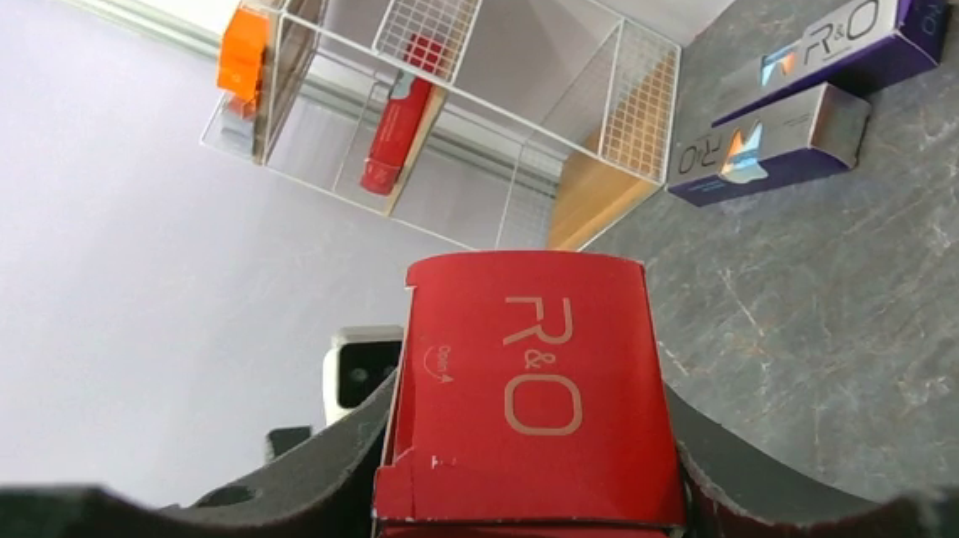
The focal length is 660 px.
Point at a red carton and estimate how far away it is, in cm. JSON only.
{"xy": [529, 500], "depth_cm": 8.3}
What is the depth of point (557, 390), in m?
0.09
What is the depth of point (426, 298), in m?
0.10
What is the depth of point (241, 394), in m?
0.83
